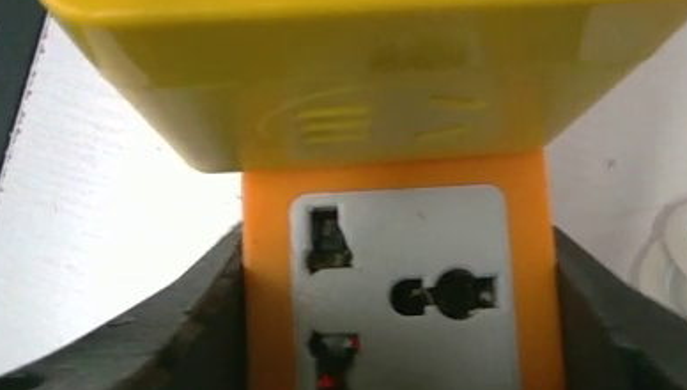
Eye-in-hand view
Query: Need the farther of the spot at pixel (282, 123) and the spot at pixel (595, 238) from the camera.
Result: the spot at pixel (595, 238)
Query: Which of the spot at pixel (425, 110) and the spot at pixel (393, 231) is the camera farther from?
Result: the spot at pixel (393, 231)
Query: If you stretched a string from the spot at pixel (75, 355) straight to the spot at pixel (595, 238), how long would it be?
Result: 6.4 in
Query: Which is nearer to the camera, would you say: the spot at pixel (586, 68) or the spot at pixel (486, 213)?
Result: the spot at pixel (586, 68)
Query: Next, the distance between the spot at pixel (586, 68) and the spot at pixel (282, 123).
Result: 1.5 in
